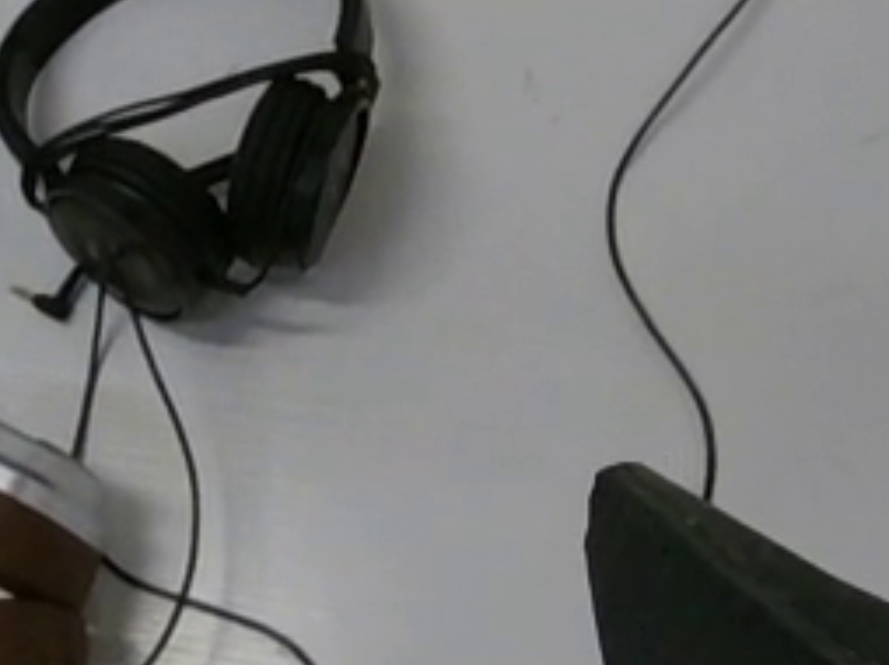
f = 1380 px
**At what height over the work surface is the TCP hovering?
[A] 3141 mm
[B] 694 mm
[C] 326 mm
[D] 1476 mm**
C

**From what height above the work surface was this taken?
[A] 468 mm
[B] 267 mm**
A

